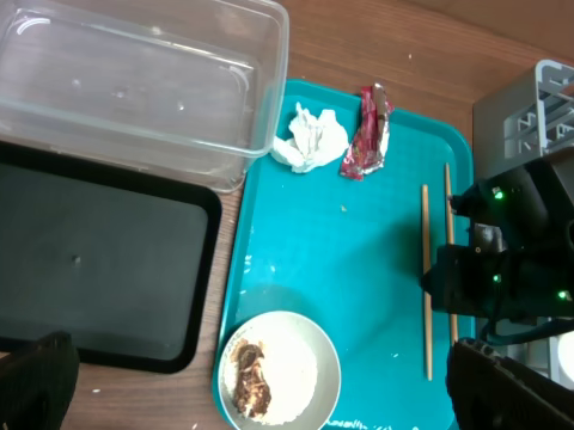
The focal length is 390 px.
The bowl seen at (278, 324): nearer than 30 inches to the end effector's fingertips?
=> yes
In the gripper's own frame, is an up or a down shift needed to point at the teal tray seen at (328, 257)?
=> down
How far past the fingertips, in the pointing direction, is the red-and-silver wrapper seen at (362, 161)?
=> 39.4 centimeters
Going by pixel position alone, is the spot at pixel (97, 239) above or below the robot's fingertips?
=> above
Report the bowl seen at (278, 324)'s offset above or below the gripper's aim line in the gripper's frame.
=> down 21.1 centimeters
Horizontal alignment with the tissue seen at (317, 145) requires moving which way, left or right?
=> right
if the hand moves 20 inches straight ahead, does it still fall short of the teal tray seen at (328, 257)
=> no
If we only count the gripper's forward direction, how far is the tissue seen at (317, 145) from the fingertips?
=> 37.9 centimeters
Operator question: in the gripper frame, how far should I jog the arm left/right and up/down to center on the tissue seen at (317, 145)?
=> right 6.2 centimeters / down 5.4 centimeters
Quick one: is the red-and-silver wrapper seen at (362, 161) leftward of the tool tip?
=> no
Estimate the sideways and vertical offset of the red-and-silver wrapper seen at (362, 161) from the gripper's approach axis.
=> right 12.2 centimeters / down 8.0 centimeters
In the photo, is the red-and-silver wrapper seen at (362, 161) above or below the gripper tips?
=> above
